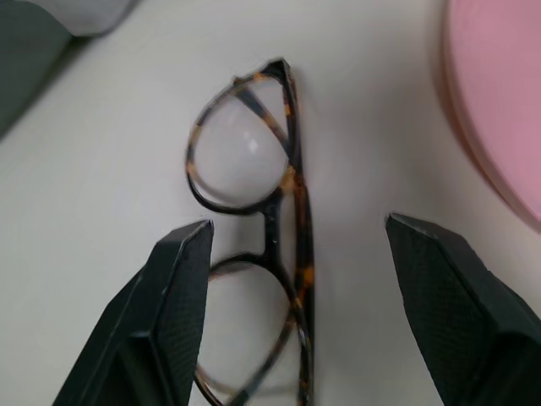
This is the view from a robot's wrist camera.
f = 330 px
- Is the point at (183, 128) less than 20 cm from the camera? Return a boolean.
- true
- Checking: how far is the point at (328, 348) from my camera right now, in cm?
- 11.7 cm
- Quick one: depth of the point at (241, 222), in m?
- 0.128 m
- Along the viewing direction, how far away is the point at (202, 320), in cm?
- 8.7 cm
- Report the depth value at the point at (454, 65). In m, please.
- 0.136 m
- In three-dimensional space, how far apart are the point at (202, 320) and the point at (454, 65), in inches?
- 5.4 in
